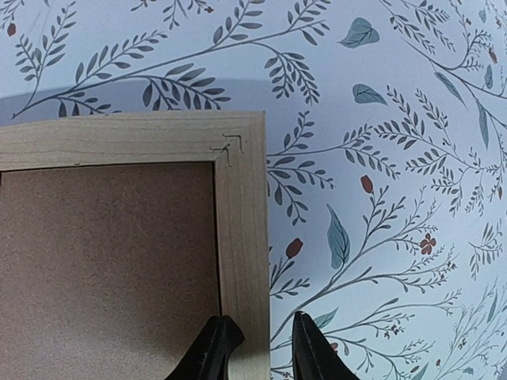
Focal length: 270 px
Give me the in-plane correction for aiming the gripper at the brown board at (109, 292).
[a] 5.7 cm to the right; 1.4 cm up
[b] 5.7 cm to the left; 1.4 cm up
b
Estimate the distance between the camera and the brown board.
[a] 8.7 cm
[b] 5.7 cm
a
